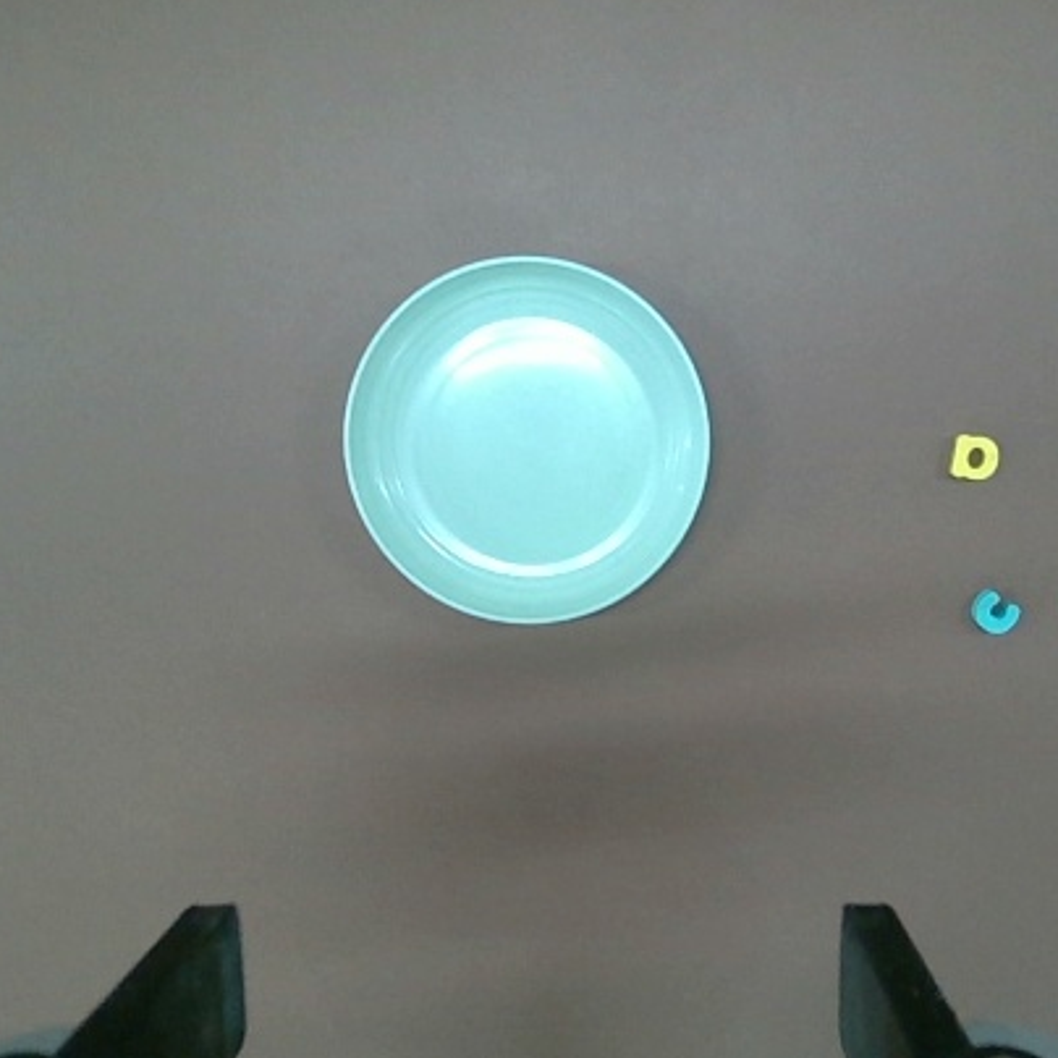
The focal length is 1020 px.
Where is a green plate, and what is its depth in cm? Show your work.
Position in the image: (527, 420)
Endpoints: (526, 257), (526, 621)
Apparent span = 621 - 257 = 364 px
Actual span: about 19.9 cm
Depth = focal length * actual span / apparent span = 1020 * 19.9 / 364 = 55.8 cm
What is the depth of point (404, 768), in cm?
60.2
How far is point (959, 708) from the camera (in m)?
0.59
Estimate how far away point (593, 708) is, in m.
0.60
